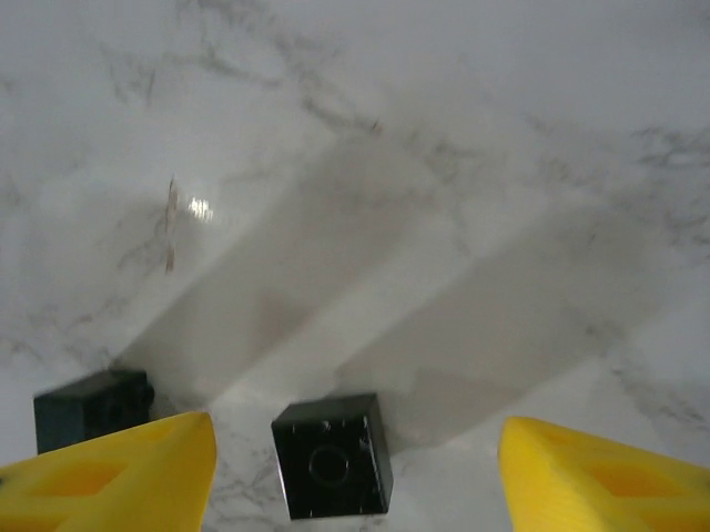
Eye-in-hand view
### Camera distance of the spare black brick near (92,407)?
0.140m.

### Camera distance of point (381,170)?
0.147m.

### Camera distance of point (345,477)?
0.132m.

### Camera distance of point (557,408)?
0.141m.

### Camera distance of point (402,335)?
0.149m.

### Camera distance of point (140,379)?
0.163m.

